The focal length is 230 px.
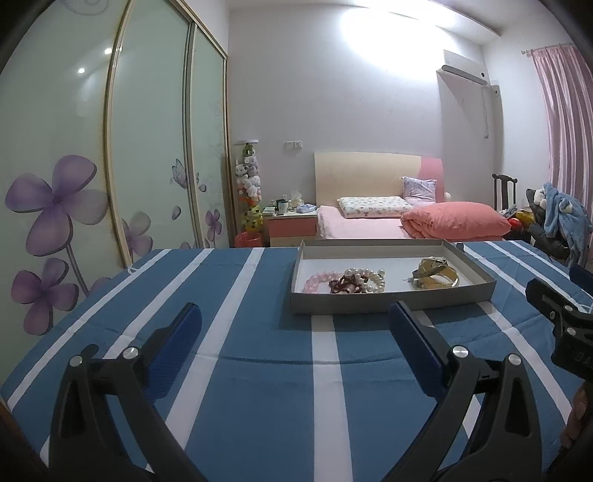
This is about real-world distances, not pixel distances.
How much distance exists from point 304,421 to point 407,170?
2460 millimetres

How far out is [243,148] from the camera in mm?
2036

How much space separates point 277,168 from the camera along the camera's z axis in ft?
7.341

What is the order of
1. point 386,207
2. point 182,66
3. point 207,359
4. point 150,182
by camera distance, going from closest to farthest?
point 207,359
point 150,182
point 182,66
point 386,207

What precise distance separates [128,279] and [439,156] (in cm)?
284.8

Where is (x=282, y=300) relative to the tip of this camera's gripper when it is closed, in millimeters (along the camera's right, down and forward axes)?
(-20, 51, 195)

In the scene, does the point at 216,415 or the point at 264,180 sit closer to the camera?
the point at 216,415

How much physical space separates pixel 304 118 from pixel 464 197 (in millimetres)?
2138

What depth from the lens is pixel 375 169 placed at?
2.141m

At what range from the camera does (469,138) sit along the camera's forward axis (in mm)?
1997

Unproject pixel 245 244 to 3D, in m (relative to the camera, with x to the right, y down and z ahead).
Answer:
(-0.450, 0.026, 2.015)

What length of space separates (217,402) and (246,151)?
215.5 centimetres

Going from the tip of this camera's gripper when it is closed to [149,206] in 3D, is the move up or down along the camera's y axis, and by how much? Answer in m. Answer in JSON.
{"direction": "up", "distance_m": 0.219}

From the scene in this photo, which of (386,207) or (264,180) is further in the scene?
(264,180)

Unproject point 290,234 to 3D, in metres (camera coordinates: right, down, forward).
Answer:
(-0.053, -0.065, 2.090)

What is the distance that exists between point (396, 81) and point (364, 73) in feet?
1.229

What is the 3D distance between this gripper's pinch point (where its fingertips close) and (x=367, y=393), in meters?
0.128

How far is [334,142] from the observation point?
213.8 cm

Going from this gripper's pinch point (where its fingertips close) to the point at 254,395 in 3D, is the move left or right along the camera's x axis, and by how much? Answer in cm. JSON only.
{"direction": "left", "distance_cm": 3.8}

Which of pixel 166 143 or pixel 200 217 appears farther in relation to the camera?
pixel 200 217

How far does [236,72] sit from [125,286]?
8.122 feet

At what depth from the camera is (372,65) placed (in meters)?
1.823

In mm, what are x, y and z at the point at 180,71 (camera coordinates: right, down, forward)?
(-800, -1175, 1090)

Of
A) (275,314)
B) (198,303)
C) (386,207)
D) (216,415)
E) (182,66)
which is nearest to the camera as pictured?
(216,415)

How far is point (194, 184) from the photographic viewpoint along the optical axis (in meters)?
1.448

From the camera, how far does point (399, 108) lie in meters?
1.972

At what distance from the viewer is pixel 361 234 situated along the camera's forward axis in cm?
148.9
